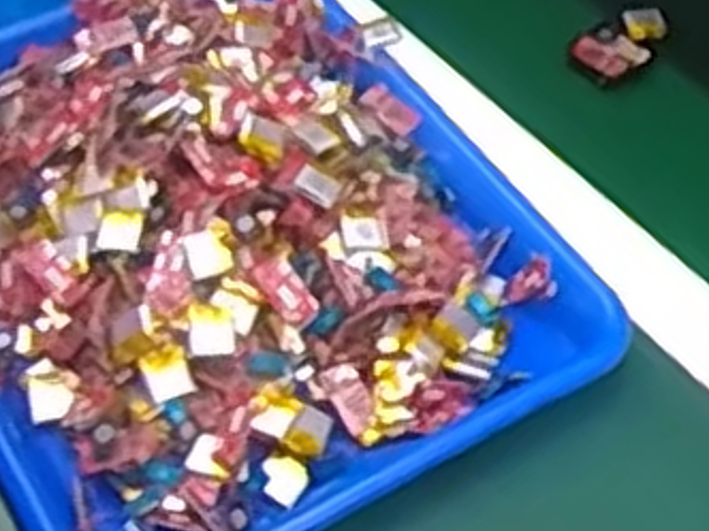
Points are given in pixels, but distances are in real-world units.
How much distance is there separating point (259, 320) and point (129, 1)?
20.4cm

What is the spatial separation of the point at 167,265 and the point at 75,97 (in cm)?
9.8

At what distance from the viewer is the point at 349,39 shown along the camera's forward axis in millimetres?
697

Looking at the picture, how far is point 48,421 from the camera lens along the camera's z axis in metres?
0.589

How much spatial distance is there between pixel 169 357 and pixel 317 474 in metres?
0.074

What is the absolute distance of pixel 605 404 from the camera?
58.3 centimetres

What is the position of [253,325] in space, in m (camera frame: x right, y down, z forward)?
(-0.041, 0.024, 0.592)

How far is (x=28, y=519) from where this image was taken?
0.555 metres

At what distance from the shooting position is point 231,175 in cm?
60.6

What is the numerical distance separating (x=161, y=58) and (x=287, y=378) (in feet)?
0.597

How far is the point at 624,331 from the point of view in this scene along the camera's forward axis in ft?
1.911

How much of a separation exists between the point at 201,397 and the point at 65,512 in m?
0.067

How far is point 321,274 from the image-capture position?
1.964 feet

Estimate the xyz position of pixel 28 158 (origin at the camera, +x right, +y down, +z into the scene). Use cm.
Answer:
(-14.1, -4.7, 64.1)

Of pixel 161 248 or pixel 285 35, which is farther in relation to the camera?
pixel 285 35

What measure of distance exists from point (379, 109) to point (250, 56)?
6.5 centimetres

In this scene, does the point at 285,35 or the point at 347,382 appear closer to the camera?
the point at 347,382

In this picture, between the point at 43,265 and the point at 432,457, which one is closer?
the point at 432,457

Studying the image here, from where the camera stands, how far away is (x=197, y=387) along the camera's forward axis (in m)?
0.586

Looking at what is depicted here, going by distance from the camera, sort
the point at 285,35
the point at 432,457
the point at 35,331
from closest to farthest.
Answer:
the point at 432,457, the point at 35,331, the point at 285,35

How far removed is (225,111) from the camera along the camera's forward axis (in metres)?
0.637

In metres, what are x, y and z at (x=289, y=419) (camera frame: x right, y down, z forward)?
(-0.025, 0.060, 0.573)

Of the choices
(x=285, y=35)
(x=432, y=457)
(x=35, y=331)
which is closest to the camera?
(x=432, y=457)
